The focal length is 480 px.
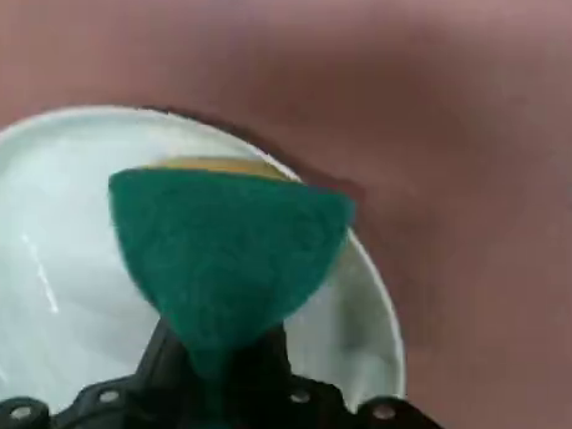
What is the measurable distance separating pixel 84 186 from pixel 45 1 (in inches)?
2.51

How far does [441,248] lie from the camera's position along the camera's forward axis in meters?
0.164

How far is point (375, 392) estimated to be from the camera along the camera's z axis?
17.4cm

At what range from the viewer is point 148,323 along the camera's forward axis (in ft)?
0.627

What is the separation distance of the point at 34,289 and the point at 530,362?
18.9 centimetres

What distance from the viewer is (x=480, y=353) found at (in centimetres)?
17.7

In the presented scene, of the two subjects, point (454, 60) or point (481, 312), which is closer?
point (454, 60)

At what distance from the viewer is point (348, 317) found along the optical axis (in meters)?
0.173

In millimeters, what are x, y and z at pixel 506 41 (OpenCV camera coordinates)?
(62, -49, 137)

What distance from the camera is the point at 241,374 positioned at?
0.118 metres

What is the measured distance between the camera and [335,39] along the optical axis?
5.61 inches

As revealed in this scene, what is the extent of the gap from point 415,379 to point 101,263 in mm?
126

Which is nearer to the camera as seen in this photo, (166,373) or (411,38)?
(166,373)

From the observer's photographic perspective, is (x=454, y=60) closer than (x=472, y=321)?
Yes

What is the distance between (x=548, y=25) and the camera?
0.440 ft

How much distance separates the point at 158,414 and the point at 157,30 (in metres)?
0.112

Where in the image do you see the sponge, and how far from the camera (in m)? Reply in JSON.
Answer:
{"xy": [224, 253], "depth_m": 0.133}

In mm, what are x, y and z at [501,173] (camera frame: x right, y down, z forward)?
(66, -13, 152)
